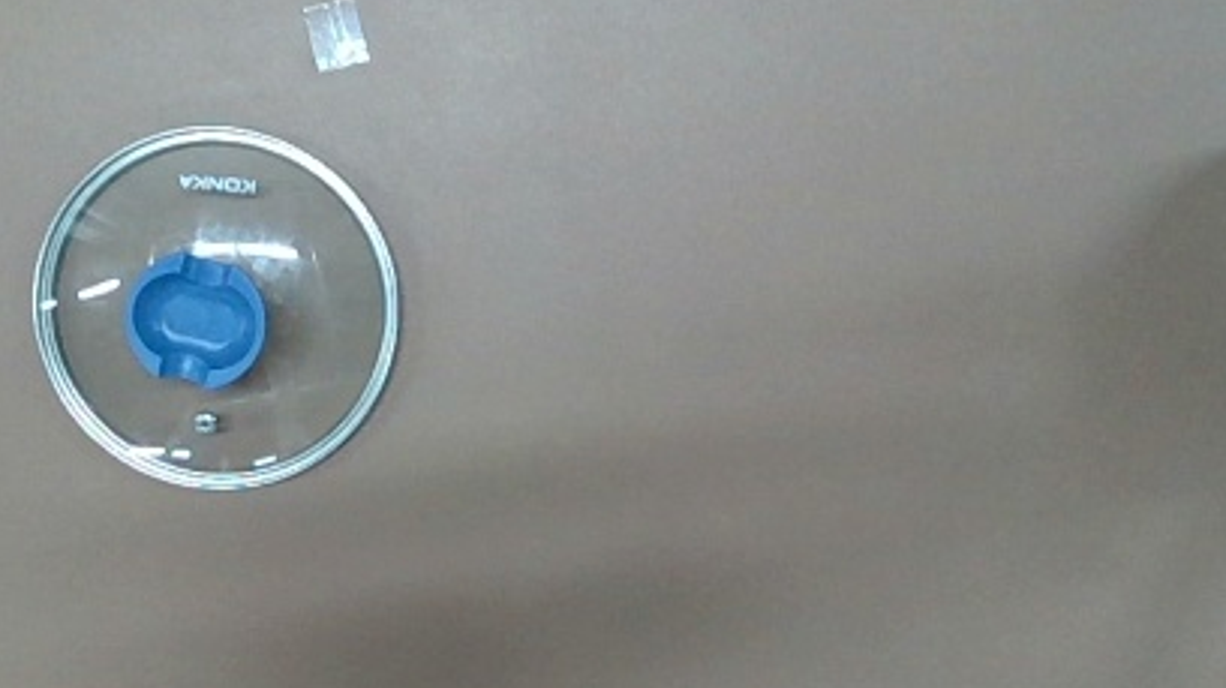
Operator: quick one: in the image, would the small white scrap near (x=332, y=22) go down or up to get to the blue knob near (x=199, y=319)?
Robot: down
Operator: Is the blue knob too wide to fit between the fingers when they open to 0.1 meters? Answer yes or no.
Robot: no
